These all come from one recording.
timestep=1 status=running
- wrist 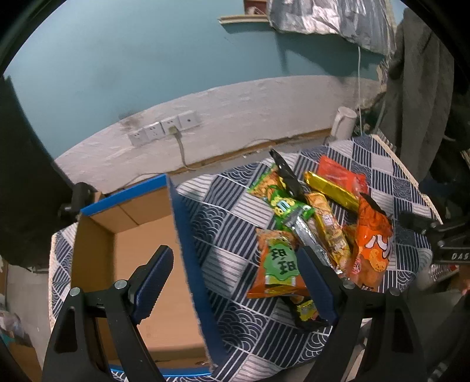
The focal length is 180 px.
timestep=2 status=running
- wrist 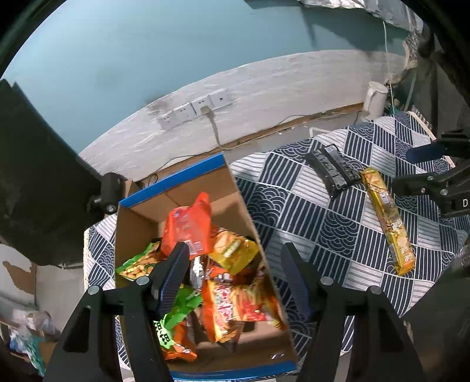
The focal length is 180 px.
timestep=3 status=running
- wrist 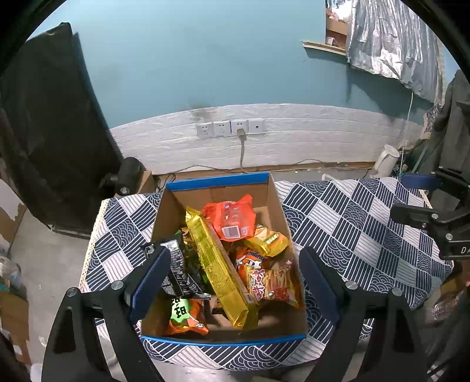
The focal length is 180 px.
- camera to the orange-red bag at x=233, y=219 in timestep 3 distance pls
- The camera is 29.8 centimetres from the orange-red bag at x=233, y=219 in timestep 3.
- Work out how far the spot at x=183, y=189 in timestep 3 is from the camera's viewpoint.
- 38.4 centimetres or so.
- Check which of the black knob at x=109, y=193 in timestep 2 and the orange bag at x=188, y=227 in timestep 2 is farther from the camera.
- Looks like the black knob.
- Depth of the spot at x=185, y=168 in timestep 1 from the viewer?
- That's 97.2 centimetres.
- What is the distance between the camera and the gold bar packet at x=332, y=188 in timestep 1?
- Estimated at 33.3 centimetres.
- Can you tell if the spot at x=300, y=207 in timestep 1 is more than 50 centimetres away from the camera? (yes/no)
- No.
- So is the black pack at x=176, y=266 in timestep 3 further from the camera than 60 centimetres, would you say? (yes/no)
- No.
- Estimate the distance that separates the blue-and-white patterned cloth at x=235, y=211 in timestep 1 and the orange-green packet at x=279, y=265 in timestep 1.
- Around 16.2 centimetres.
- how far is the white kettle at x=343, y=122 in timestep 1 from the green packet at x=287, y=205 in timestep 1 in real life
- 83.7 centimetres
